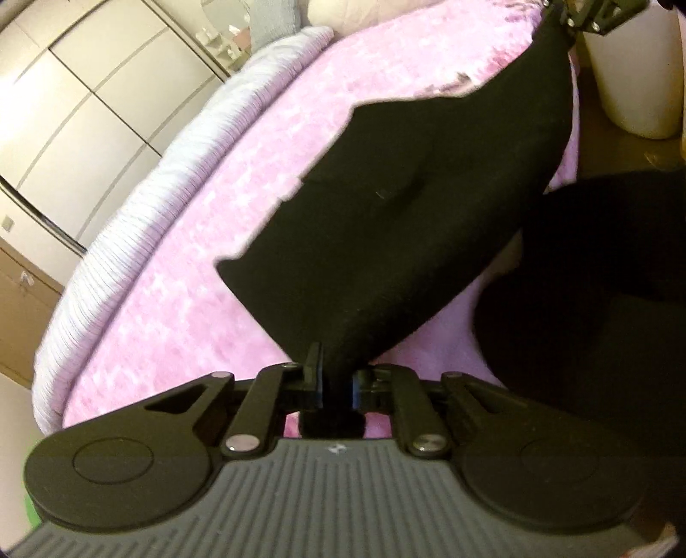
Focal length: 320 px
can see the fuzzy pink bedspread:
Yep
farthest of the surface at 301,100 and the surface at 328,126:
The surface at 301,100
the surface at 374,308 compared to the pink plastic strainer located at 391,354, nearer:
No pink plastic strainer visible
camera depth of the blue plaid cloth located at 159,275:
Not in view
